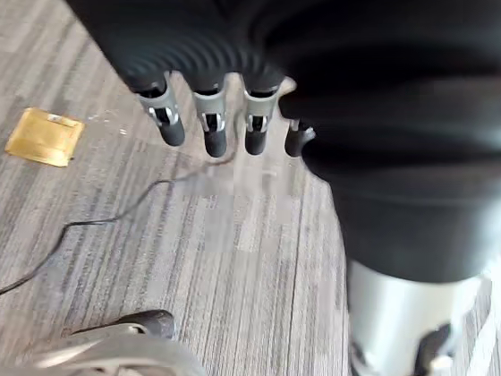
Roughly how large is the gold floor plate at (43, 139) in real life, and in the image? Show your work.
Actual size: about 10.6 cm
Edges: (37, 161), (51, 114)
Apparent size = sqrt((51 - 37)^2 + (161 - 114)^2) = 49 px
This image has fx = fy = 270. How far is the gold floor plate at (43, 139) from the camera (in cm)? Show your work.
Depth = focal length * actual size / apparent size = 270 * 10.6 / 49 = 58.4 cm
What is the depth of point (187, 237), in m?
0.592
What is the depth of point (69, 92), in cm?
60.0
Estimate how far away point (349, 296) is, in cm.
12.9
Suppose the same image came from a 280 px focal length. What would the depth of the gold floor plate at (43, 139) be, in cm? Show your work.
Depth = focal length * actual size / apparent size = 280 * 10.6 / 49 = 60.6 cm
